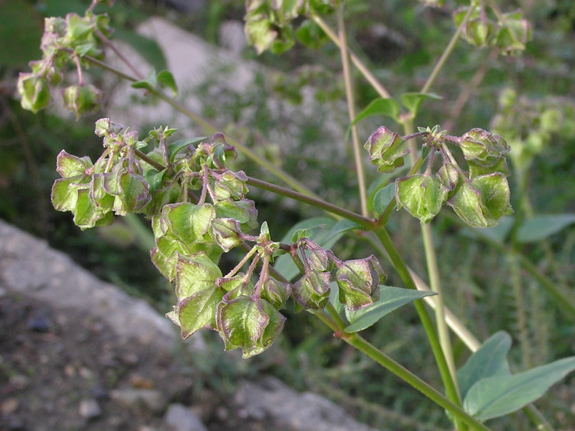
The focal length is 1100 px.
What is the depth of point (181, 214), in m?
0.257
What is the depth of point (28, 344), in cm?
45.2
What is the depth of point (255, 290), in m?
0.255
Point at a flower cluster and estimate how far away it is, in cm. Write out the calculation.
Position in the image: (207, 234)
Edge pixels: (60, 153), (357, 308)
Span in pixels = √((357 - 60)² + (308 - 153)²) = 335 px
True span ≈ 7.9 cm
Depth = focal length · true span / span in pixels = 1100 · 7.9 / 335 = 25.9 cm
